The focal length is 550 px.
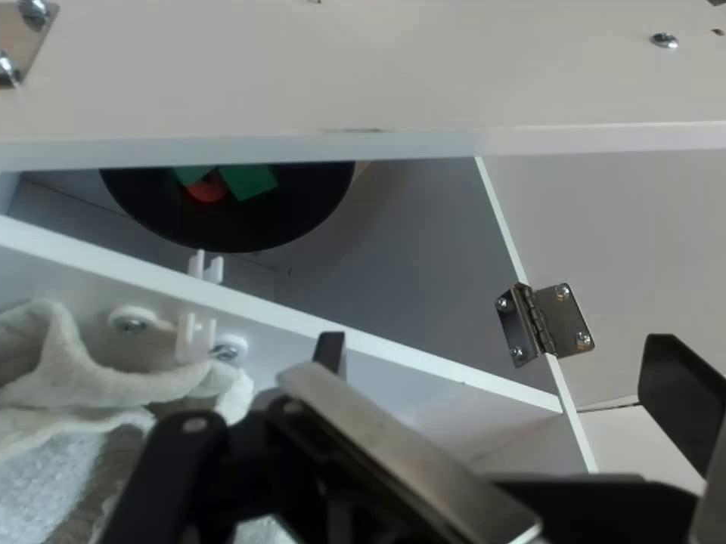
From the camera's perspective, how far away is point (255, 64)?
148mm

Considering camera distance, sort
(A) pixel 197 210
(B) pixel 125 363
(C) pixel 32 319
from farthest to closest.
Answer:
1. (A) pixel 197 210
2. (B) pixel 125 363
3. (C) pixel 32 319

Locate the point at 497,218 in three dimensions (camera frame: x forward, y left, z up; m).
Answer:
(0.331, -0.081, 0.032)

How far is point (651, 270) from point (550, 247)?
0.054 m

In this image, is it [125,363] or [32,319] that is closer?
[32,319]

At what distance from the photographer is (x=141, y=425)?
0.572 feet

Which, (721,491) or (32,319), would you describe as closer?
(721,491)

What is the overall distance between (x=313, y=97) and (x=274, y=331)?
0.076 m

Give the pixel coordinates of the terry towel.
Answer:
(40, 468)

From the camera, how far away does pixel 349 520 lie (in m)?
0.094

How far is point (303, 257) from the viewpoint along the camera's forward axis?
48.6cm

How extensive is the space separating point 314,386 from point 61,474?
110 mm

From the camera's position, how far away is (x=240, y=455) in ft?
0.349

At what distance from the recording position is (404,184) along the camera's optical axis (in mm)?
419

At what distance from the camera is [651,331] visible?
27.0 centimetres

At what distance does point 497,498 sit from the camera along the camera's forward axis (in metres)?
0.077

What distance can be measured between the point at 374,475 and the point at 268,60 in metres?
0.112

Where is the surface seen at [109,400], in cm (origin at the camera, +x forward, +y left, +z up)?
(15.3, 6.8, -3.5)
